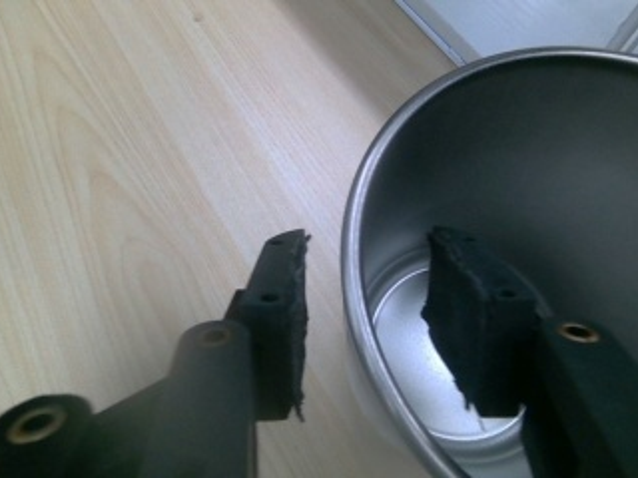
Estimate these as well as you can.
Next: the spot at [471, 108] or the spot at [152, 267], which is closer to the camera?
the spot at [471, 108]
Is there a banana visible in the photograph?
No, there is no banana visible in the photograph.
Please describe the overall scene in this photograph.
A dark two-fingered gripper is positioned over the rim of an open, grey metal container, with one finger inside it and the other outside. The container is on a light surface with a wood-grain pattern. Part of a pale grey object is visible in the upper right corner.
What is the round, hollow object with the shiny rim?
A metal container
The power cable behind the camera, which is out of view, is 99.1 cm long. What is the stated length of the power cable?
The stated length of the power cable is 99.1 cm.
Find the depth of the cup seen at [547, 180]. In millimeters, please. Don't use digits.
one hundred eleven millimetres
